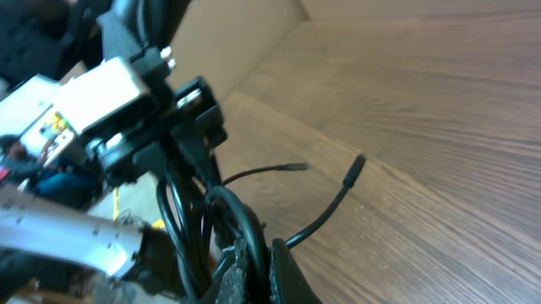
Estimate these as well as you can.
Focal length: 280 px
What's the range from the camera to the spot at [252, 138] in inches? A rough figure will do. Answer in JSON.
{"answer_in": 29}
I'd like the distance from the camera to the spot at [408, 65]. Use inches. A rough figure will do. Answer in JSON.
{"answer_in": 22}
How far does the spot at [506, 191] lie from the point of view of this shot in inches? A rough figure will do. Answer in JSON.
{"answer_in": 13}
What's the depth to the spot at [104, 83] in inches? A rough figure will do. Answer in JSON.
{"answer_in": 5}
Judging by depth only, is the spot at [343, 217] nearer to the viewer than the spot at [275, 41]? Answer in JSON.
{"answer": true}
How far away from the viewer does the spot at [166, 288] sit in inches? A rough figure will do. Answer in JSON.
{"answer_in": 17}
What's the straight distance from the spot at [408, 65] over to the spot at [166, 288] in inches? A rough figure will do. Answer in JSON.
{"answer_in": 25}
